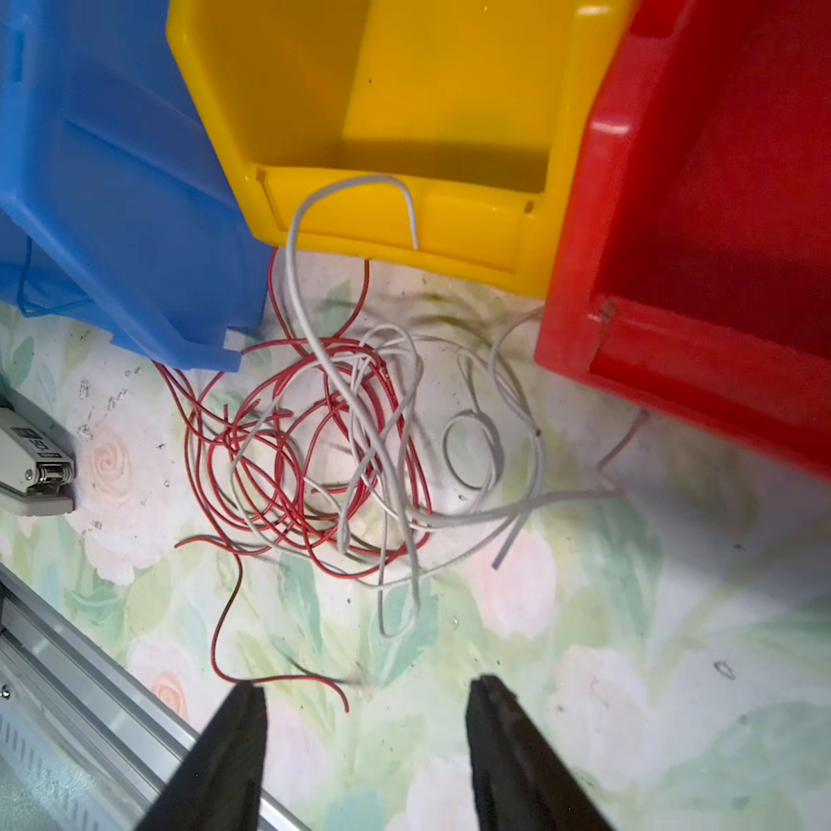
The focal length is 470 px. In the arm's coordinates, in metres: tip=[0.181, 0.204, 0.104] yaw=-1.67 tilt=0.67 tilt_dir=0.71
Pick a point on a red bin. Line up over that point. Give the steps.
Red bin: pixel (762, 403)
Spot straight below the gripper: (479, 571)
Gap right in the image ~ 0.074 m
Gap up in the image ~ 0.057 m
Image right, in the arm's axes = (cos(yaw), sin(yaw)) = (cos(-1.67), sin(-1.67)) = (-0.099, -0.995)
Image up, in the arm's axes = (-sin(yaw), cos(yaw)) = (0.995, -0.099)
Move = gap right * image right + gap up * image up = 0.074 * (-0.099, -0.995) + 0.057 * (0.995, -0.099) = (0.049, -0.079) m
Goal = tip + move = (0.181, 0.204) + (0.049, -0.079) = (0.230, 0.125) m
Length of the move = sqrt(0.049**2 + (-0.079)**2) = 0.093 m
Lined up already (within 0.02 m)? 0.093 >= 0.02, so no
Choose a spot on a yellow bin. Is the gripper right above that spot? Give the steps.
Yellow bin: pixel (279, 93)
Spot straight below the gripper: (479, 571)
Gap right in the image ~ -0.058 m
Gap up in the image ~ 0.158 m
Image right, in the arm's axes = (cos(yaw), sin(yaw)) = (cos(-1.67), sin(-1.67)) = (-0.099, -0.995)
Image up, in the arm's axes = (-sin(yaw), cos(yaw)) = (0.995, -0.099)
Move = gap right * image right + gap up * image up = -0.058 * (-0.099, -0.995) + 0.158 * (0.995, -0.099) = (0.163, 0.042) m
Goal = tip + move = (0.181, 0.204) + (0.163, 0.042) = (0.344, 0.246) m
Length of the move = sqrt(0.163**2 + 0.042**2) = 0.168 m
Lined up (within 0.02 m)? 0.168 >= 0.02, so no
